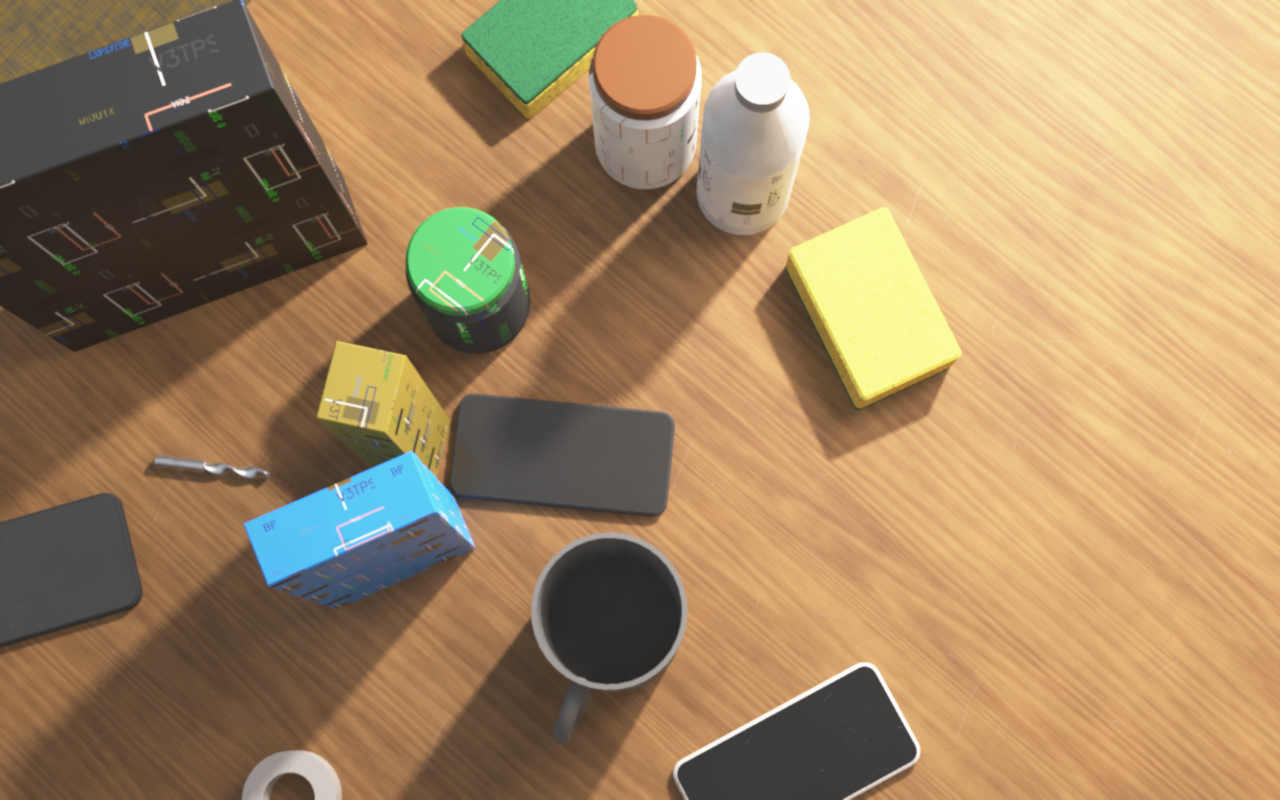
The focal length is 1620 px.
In this picture, how far from the camera is the bottle seen at (751, 146)? Tell me briefly. Roughly 930 mm from the viewpoint.
In this picture, how far from the camera is point (1207, 514)? Tell me briefly. Roughly 1039 mm from the viewpoint.
In this picture, how far from the camera is the mug seen at (607, 618)? Tell me briefly. Roughly 1025 mm from the viewpoint.
In this picture, how far from the camera is the sponge seen at (540, 45)? Tell me briefly. Roughly 1068 mm from the viewpoint.
In this picture, how far from the camera is point (157, 343)? Tell me briefly. Roughly 1065 mm from the viewpoint.
In this picture, how far from the camera is point (811, 320)? Tell me briefly. Roughly 1060 mm from the viewpoint.
i need the depth for point (251, 265)
Tell me briefly. Estimated at 1033 mm.
Determine whether point (1181, 265) is located at a distance greater than 700 mm from the camera. (Y/N) Y
